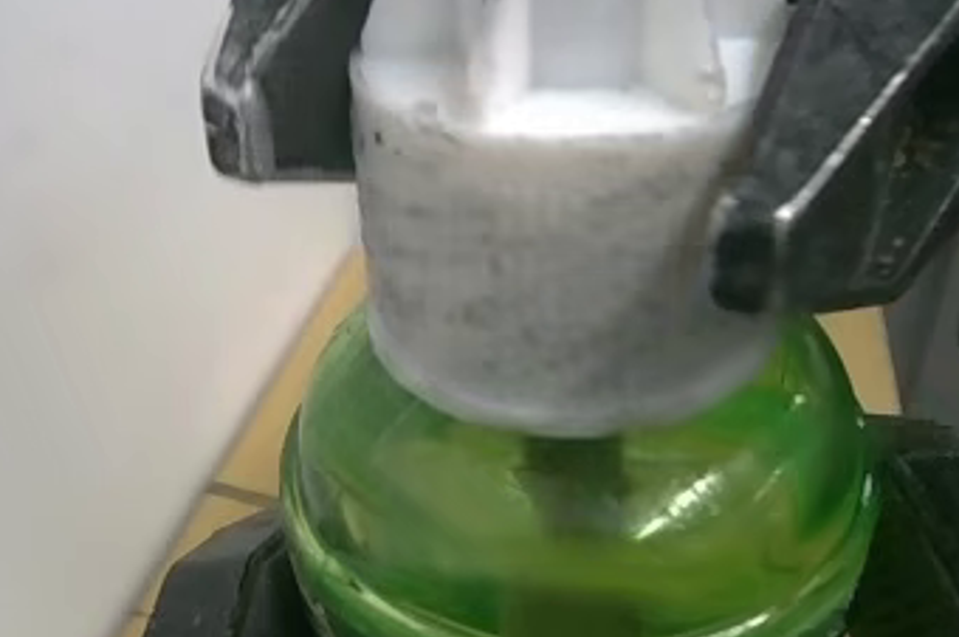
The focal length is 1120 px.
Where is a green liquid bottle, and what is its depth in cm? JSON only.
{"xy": [573, 570], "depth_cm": 6.6}
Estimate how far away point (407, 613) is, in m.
0.069
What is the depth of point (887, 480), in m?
0.078
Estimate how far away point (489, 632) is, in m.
0.068
